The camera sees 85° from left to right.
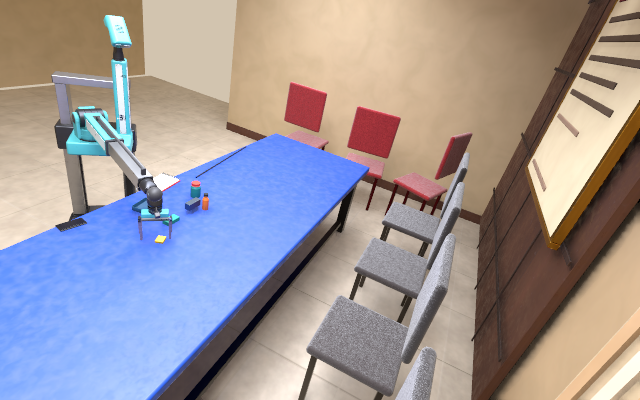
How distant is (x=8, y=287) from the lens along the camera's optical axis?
1.48 m

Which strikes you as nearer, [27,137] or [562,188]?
[562,188]

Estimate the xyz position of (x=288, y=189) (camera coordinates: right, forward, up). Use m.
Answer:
(-0.247, 2.733, 0.082)

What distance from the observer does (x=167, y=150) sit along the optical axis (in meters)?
4.53

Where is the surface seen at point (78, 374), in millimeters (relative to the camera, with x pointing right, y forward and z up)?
(-856, 1237, -619)

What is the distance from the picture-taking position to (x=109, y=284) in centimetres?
160.0

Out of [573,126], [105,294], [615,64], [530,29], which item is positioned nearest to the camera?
[105,294]

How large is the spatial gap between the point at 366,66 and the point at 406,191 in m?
1.71

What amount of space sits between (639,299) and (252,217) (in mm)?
1913

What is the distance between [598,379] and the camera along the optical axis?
1.14 m

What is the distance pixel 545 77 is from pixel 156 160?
4470 millimetres

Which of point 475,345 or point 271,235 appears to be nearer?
point 271,235

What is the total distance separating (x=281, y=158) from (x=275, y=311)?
4.461 ft

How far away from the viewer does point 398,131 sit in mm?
4517

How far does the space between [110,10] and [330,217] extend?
5.71m

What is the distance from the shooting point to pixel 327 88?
4684mm

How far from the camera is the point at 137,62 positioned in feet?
23.20

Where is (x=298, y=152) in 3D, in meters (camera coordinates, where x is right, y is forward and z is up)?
(-0.211, 3.426, 0.466)

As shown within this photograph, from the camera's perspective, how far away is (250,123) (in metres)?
5.39

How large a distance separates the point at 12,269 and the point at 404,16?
4149 millimetres

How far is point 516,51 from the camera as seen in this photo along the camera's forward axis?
12.120ft

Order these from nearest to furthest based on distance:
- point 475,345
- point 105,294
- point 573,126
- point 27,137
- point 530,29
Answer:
point 105,294 < point 573,126 < point 475,345 < point 530,29 < point 27,137

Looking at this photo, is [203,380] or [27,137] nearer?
[203,380]
